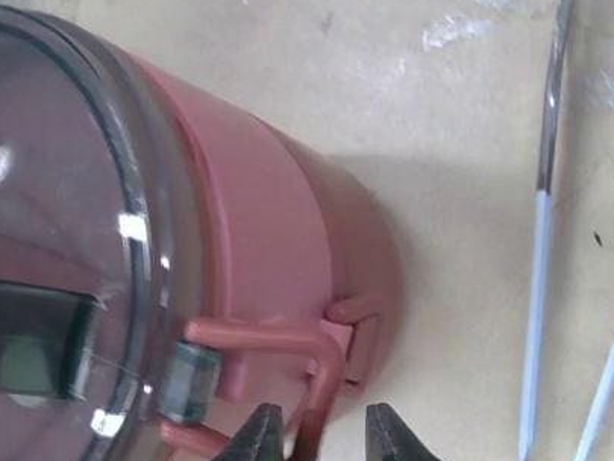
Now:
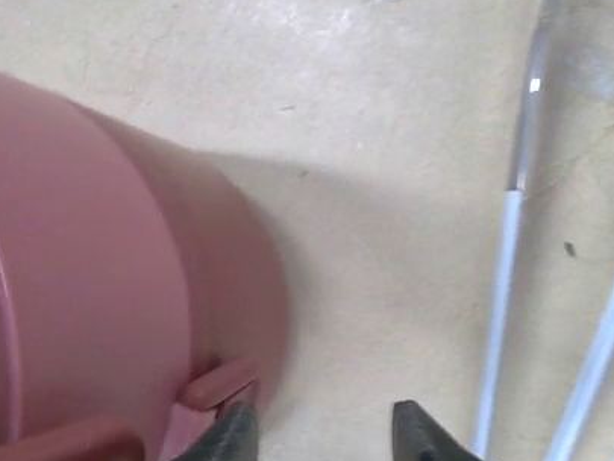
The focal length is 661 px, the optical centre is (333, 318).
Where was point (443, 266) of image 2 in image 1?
[491, 260]
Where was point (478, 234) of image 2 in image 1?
[519, 232]
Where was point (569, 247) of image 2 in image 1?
[597, 238]
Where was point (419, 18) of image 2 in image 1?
[461, 60]
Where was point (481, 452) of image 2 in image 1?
[531, 417]
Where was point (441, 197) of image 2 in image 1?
[487, 204]
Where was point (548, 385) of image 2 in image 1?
[586, 357]
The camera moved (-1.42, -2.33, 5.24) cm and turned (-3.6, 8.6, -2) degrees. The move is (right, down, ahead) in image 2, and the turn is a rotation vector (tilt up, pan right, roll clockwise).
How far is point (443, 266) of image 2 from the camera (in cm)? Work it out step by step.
In image 1: (491, 260)
Lens distortion: small
Corrected for the turn = (491, 260) rotated by (3.6, -8.6, 2) degrees = (392, 223)
Shift in x = 392 - 443 = -51 px
Pixels from centre = 392 - 333 = 59 px
Depth = (focal length * move right - pixels from centre * move ahead) / shift = (661 * (-1.42) - 59 * 5.24) / (-51) = (-938.62 - 309.16) / (-51) = -1247.78 / (-51) = 24.5 cm
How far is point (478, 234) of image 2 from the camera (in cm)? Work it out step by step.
In image 1: (519, 232)
Lens distortion: small
Corrected for the turn = (519, 232) rotated by (3.6, -8.6, 2) degrees = (420, 197)
Shift in x = 420 - 478 = -58 px
Pixels from centre = 420 - 333 = 87 px
Depth = (focal length * move right - pixels from centre * move ahead) / shift = (661 * (-1.42) - 87 * 5.24) / (-58) = (-938.62 - 455.88) / (-58) = -1394.5 / (-58) = 24.0 cm
